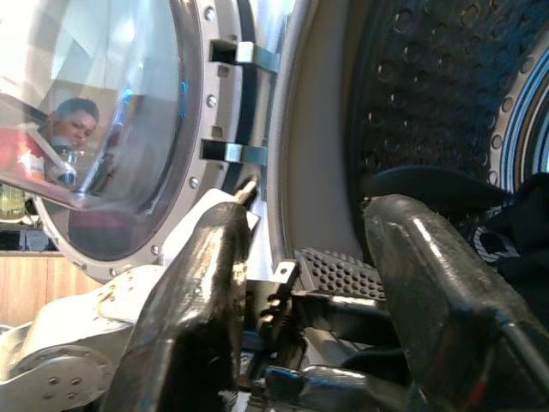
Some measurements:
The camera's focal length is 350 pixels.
For this image, determine the depth of the point at (x=241, y=132). Answer in centimeters.
30.9 cm.
Tell me whether the point at (x=276, y=15) is closer to the camera than the point at (x=78, y=239).
Yep.
Quick one: depth of the point at (x=214, y=165) (centimeters)?
32.0 cm.
What's the camera depth reading for the point at (x=541, y=42) (centimeters)?
53.2 cm.
How far does the point at (x=268, y=152) lie from the point of view of this shot (centimeters)?
28.8 cm.
Let me know the depth of the point at (x=180, y=172). Answer in centimeters.
33.9 cm.
